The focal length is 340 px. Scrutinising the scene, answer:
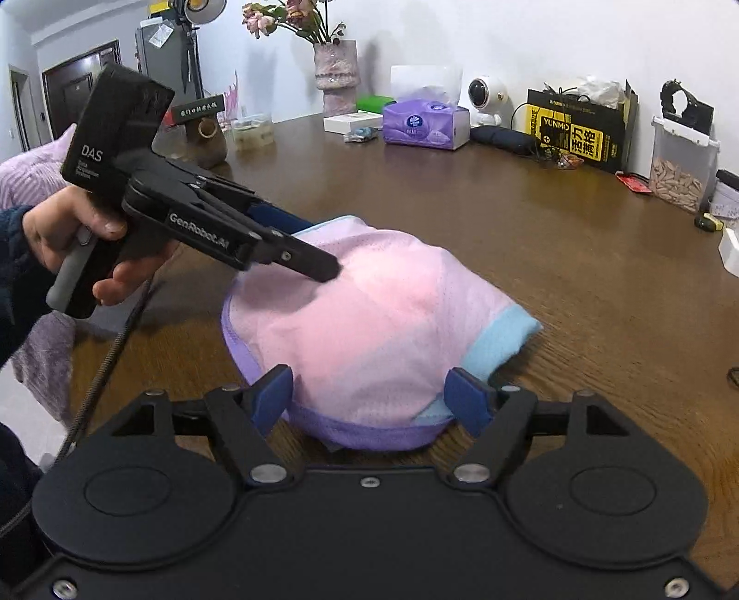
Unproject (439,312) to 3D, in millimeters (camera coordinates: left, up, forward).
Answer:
(-33, -11, 168)

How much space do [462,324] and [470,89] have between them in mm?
646

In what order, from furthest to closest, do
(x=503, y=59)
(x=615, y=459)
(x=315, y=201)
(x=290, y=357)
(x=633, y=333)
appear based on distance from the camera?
(x=503, y=59) > (x=315, y=201) > (x=633, y=333) > (x=290, y=357) > (x=615, y=459)

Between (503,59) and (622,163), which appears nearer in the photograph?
(622,163)

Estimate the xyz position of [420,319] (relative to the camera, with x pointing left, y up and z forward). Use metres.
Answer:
(-0.024, -0.015, 0.166)

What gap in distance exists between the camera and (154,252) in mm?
197

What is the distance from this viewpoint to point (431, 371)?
5.96 inches

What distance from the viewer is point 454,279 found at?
18.2cm

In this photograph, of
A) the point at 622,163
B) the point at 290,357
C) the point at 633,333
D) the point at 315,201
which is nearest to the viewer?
the point at 290,357

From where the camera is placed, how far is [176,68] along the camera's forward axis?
7.479 ft

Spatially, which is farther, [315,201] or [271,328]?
[315,201]

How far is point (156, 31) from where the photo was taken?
1936 mm

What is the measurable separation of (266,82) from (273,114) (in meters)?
0.183

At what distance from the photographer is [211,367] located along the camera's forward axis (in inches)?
7.78

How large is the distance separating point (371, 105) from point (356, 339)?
80.2 cm

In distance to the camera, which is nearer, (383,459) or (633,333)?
(383,459)

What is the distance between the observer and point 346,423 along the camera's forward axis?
5.04 inches

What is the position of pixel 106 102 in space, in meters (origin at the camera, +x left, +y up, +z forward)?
(0.144, 0.102, 0.126)

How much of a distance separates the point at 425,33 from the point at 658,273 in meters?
0.791

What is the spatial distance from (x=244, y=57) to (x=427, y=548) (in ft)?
7.129

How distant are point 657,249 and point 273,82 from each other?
1.699 metres

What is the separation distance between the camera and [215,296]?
258mm

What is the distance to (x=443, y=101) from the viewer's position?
0.524m
